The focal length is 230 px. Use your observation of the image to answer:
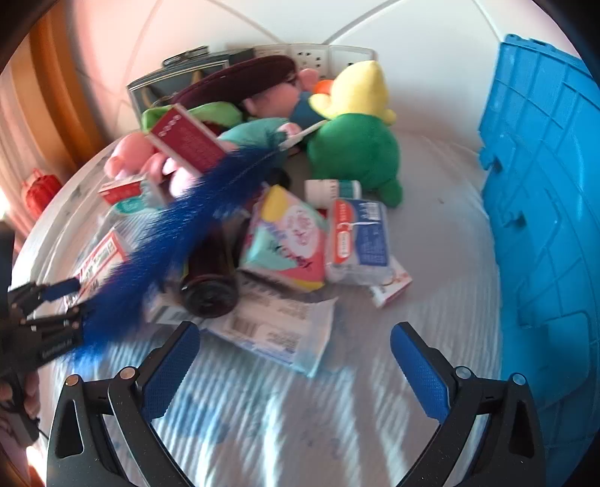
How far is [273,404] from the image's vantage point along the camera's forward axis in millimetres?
166

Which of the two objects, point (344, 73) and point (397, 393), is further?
point (344, 73)

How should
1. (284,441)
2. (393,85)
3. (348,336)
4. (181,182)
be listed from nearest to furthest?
1. (284,441)
2. (348,336)
3. (181,182)
4. (393,85)

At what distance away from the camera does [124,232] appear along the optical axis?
27.8 centimetres

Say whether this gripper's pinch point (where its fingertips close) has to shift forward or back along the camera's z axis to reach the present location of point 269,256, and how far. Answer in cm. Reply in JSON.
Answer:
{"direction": "forward", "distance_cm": 4.5}

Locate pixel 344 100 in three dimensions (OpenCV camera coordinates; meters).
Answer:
(0.057, -0.179, 0.220)

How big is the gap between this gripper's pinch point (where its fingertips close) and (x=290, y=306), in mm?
64

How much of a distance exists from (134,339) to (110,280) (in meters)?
0.08

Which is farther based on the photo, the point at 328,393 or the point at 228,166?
the point at 228,166

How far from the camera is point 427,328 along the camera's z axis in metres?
0.19

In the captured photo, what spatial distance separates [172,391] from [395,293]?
0.631ft

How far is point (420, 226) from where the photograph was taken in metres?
0.26

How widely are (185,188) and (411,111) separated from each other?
459mm

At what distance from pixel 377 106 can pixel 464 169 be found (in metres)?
0.25

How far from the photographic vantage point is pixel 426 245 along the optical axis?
9.76 inches

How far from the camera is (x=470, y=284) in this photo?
0.22 m

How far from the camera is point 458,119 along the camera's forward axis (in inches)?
13.53

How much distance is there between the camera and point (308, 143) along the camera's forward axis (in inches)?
10.36

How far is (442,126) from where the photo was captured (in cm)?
37.4

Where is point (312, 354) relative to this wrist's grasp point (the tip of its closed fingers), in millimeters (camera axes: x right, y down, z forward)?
(13, 45, 48)

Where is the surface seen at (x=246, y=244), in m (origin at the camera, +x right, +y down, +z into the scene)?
(-0.042, -0.010, 0.197)

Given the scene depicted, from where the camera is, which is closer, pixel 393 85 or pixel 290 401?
pixel 290 401

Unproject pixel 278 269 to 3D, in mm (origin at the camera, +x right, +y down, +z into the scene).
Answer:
(-13, 11, 181)

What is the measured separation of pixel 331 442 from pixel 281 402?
0.06 m

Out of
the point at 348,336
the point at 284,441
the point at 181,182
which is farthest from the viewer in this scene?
the point at 181,182

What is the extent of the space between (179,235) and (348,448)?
0.23 metres

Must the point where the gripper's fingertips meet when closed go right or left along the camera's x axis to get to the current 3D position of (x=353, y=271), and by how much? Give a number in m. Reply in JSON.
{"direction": "right", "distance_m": 0.046}
